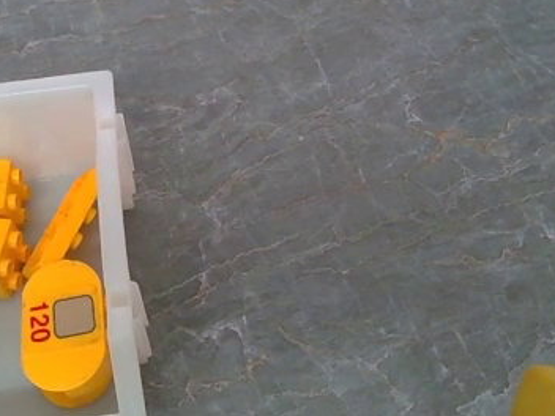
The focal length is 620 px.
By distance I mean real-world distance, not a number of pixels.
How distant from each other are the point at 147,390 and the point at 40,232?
10.7 centimetres

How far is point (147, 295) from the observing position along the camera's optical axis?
0.327 meters

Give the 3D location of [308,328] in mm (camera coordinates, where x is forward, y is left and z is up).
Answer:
(325, -15, -61)

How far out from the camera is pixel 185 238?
34.5cm

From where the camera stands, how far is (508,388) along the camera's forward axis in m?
0.318

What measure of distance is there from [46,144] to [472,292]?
0.241 m

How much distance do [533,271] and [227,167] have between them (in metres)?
0.177

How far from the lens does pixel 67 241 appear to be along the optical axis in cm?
30.6

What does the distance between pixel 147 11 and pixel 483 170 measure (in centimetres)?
25.2

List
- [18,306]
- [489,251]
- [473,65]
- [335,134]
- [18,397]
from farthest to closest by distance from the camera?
[473,65], [335,134], [489,251], [18,306], [18,397]

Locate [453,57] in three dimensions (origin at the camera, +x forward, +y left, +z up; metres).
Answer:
(0.426, -0.118, 0.102)

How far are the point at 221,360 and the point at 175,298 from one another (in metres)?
0.040

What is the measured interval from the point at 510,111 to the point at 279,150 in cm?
15.0

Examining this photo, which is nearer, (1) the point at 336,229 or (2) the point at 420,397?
(2) the point at 420,397

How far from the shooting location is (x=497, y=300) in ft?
1.117

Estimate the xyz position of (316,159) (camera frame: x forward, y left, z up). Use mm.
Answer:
(377, -22, 29)

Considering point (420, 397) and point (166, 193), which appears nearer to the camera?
point (420, 397)

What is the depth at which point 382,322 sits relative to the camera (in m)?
0.330

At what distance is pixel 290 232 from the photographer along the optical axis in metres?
0.352

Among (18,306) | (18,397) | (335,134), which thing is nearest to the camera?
(18,397)

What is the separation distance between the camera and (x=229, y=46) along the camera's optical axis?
421 millimetres

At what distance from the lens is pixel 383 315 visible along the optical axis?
0.331m

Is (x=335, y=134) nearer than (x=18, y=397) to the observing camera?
No
